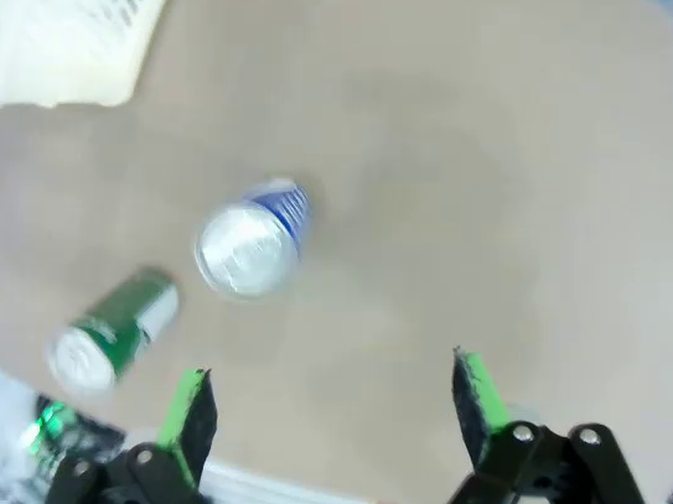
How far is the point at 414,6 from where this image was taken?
309 millimetres

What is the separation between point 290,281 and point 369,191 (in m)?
0.100

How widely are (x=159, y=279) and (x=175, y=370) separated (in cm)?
9.7

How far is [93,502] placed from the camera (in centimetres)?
8.0

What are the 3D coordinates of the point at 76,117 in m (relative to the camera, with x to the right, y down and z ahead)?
(-0.228, -0.118, 0.334)

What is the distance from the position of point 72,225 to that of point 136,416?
20.9 centimetres

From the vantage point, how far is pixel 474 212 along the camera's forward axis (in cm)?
35.4

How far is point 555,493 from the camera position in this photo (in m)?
0.090

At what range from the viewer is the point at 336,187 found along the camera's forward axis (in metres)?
0.351

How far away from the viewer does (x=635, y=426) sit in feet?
1.373

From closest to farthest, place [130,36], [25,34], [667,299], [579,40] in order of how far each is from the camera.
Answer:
[25,34], [130,36], [579,40], [667,299]

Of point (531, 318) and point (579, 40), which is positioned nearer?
point (579, 40)

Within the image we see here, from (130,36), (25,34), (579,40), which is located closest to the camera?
(25,34)

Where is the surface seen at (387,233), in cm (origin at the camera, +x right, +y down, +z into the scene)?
(4.1, -1.5, 36.0)

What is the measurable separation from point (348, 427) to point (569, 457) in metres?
0.354

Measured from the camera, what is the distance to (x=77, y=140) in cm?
34.0

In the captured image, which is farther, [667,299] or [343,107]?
[667,299]

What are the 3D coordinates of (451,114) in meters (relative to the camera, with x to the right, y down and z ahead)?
(0.090, -0.108, 0.332)

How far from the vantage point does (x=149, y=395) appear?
1.352 feet

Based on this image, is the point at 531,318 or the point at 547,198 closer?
the point at 547,198

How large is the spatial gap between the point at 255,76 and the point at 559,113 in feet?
0.819

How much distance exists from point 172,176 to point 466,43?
0.260 metres

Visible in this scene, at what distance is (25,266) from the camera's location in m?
0.375
